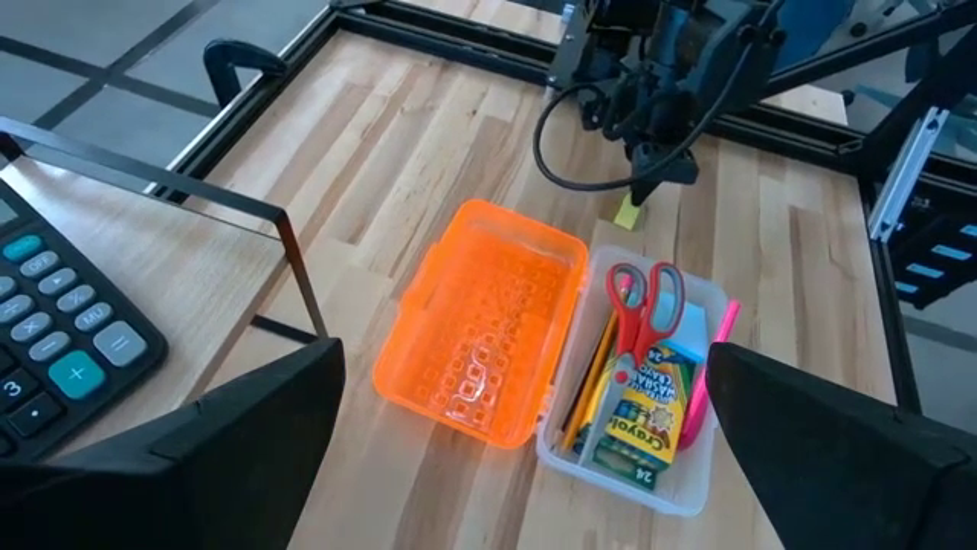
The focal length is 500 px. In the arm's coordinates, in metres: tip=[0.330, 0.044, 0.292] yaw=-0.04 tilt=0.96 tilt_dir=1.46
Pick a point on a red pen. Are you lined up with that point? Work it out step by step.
Red pen: at (696, 414)
Spot straight below the gripper: (462, 546)
Offset right in the image ≈ 0.188 m
Offset up in the image ≈ 0.096 m
Image right, in the arm's axes = (cos(yaw), sin(yaw)) = (cos(-0.04), sin(-0.04)) = (0.999, -0.040)
Image up, in the arm's axes = (-sin(yaw), cos(yaw)) = (0.040, 0.999)
Move = offset right × image right + offset up × image up = 0.188 × (0.999, -0.040) + 0.096 × (0.040, 0.999) = (0.192, 0.088) m
Target = tip + move = (0.330, 0.044) + (0.192, 0.088) = (0.522, 0.132) m
Distance to move = √(0.192² + 0.088²) = 0.211 m
Lined up (within 0.02 m)? 0.211 ≥ 0.02, so no
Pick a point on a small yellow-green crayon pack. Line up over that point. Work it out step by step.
Small yellow-green crayon pack: at (634, 425)
Spot straight below the gripper: (462, 546)
Offset right in the image ≈ 0.131 m
Offset up in the image ≈ 0.083 m
Image right, in the arm's axes = (cos(yaw), sin(yaw)) = (cos(-0.04), sin(-0.04)) = (0.999, -0.040)
Image up, in the arm's axes = (-sin(yaw), cos(yaw)) = (0.040, 0.999)
Move = offset right × image right + offset up × image up = 0.131 × (0.999, -0.040) + 0.083 × (0.040, 0.999) = (0.134, 0.078) m
Target = tip + move = (0.330, 0.044) + (0.134, 0.078) = (0.464, 0.122) m
Distance to move = √(0.134² + 0.078²) = 0.155 m
Lined up already (within 0.02 m)? 0.155 ≥ 0.02, so no
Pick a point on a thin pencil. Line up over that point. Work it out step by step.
Thin pencil: at (588, 384)
Spot straight below the gripper: (462, 546)
Offset right in the image ≈ 0.101 m
Offset up in the image ≈ 0.122 m
Image right, in the arm's axes = (cos(yaw), sin(yaw)) = (cos(-0.04), sin(-0.04)) = (0.999, -0.040)
Image up, in the arm's axes = (-sin(yaw), cos(yaw)) = (0.040, 0.999)
Move = offset right × image right + offset up × image up = 0.101 × (0.999, -0.040) + 0.122 × (0.040, 0.999) = (0.106, 0.118) m
Target = tip + move = (0.330, 0.044) + (0.106, 0.118) = (0.436, 0.162) m
Distance to move = √(0.106² + 0.118²) = 0.159 m
Lined up already (within 0.02 m)? 0.159 ≥ 0.02, so no
